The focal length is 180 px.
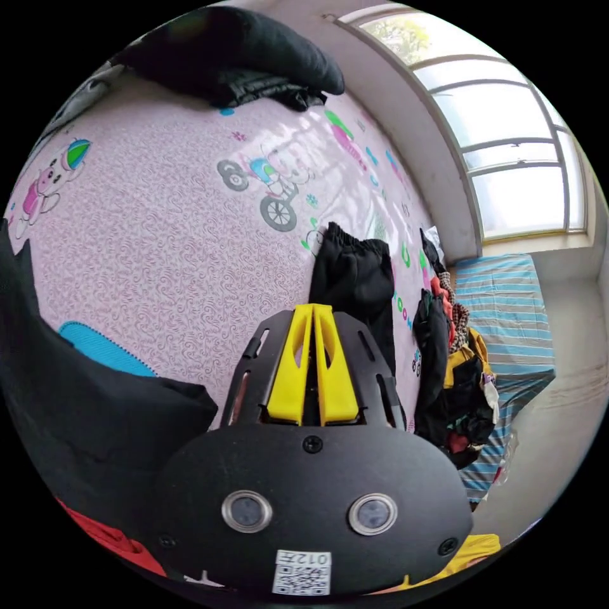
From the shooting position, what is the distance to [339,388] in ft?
0.231

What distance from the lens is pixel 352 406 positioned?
63 millimetres

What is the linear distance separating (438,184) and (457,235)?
2.095 feet

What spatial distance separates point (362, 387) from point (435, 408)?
96.9cm

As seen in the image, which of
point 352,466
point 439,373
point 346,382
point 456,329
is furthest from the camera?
point 456,329

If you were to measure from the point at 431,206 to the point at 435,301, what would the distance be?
4.425 feet

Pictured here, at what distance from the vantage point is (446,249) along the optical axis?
1.642 meters

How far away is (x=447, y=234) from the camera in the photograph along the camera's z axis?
1494 millimetres

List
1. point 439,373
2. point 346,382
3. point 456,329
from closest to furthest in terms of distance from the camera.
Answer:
point 346,382 < point 439,373 < point 456,329

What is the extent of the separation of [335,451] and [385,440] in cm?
1.7

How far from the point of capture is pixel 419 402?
63.3cm

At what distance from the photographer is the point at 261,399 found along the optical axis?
0.212ft

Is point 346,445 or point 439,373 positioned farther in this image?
point 439,373

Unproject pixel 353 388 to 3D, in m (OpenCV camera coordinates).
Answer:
(0.020, 0.034, 0.070)

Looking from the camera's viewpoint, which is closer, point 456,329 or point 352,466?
point 352,466

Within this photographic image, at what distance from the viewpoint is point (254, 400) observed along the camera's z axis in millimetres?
64

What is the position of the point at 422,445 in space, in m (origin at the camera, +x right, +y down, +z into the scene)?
(0.039, 0.046, 0.042)

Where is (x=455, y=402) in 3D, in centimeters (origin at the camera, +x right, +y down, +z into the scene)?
(79.1, 49.4, 67.1)

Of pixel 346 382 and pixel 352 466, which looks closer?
pixel 352 466

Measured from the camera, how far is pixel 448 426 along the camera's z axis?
2.040 feet

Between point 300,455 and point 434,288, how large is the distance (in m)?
1.136

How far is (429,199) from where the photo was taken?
129.6 centimetres

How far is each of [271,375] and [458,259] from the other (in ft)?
8.240
